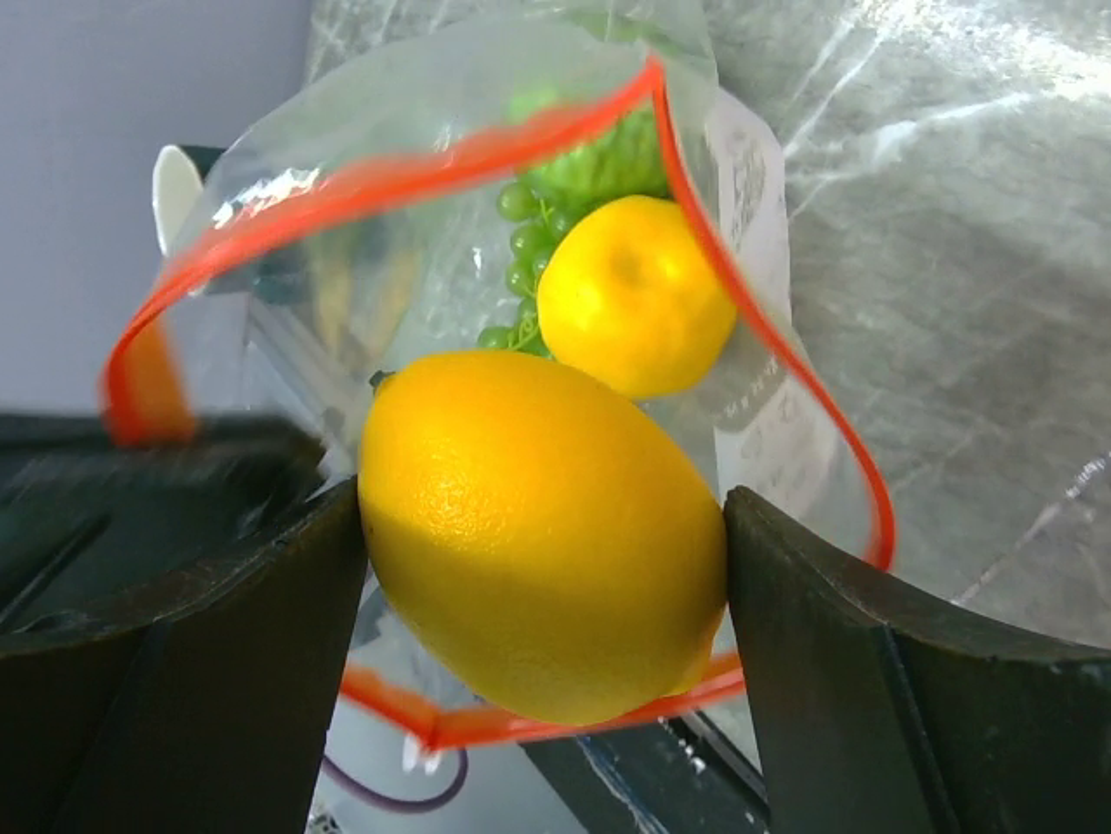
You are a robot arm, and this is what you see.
The breadth of the yellow fruit @ column 545, row 537 is about 68 millimeters.
Seen from the camera, the yellow fruit @ column 545, row 537 lies at a depth of 114 millimeters.
